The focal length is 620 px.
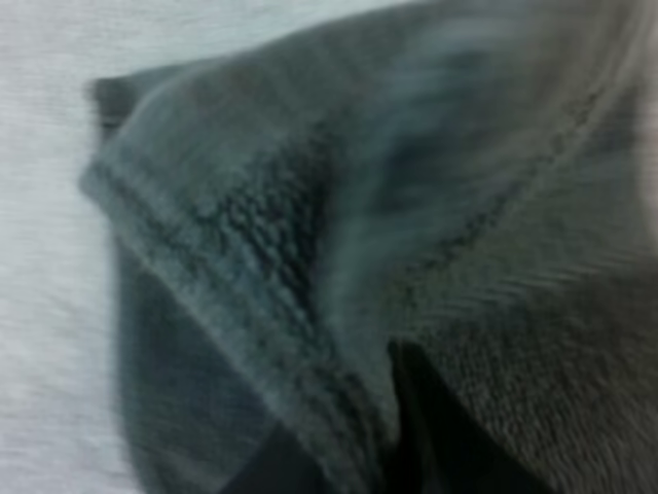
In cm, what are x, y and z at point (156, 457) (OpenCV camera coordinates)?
(-4.9, 5.5, 17.3)

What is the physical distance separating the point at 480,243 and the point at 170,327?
0.271 ft

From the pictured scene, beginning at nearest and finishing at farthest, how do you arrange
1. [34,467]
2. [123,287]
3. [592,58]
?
1. [592,58]
2. [123,287]
3. [34,467]

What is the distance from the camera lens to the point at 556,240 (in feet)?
0.482

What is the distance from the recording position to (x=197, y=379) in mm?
163

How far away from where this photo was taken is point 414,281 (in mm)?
148

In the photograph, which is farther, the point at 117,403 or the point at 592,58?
the point at 117,403

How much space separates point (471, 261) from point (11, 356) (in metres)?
0.186

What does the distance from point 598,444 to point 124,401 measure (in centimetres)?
12.9

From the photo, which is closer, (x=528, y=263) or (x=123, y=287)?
(x=528, y=263)

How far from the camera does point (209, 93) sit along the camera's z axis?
157mm

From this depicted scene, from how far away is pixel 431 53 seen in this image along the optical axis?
0.148 metres

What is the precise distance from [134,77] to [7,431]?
5.88 inches

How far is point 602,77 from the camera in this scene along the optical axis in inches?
5.62

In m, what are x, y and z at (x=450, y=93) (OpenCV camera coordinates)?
(0.027, -0.039, 0.149)

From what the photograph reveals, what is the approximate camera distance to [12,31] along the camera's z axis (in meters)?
0.225

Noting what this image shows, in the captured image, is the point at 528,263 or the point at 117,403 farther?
the point at 117,403

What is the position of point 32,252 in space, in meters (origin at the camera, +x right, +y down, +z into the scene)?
(-0.112, -0.001, 0.234)

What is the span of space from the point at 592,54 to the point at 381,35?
0.048m

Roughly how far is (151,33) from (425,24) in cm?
10.6

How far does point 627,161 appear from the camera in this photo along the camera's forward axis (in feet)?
0.481

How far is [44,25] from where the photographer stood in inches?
8.70

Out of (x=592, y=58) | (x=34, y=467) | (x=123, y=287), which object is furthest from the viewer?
(x=34, y=467)
